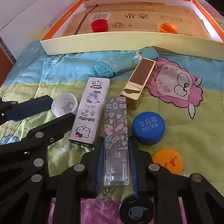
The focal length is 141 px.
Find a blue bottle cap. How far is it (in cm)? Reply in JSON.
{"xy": [148, 125], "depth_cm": 12.0}
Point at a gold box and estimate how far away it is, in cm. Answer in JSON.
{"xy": [138, 84], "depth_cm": 14.1}
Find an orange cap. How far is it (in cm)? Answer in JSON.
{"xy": [168, 28], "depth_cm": 20.5}
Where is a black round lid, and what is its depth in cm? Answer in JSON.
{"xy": [136, 212], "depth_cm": 8.5}
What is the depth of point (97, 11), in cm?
28.4
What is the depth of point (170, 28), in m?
0.20
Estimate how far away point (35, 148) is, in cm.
8.7
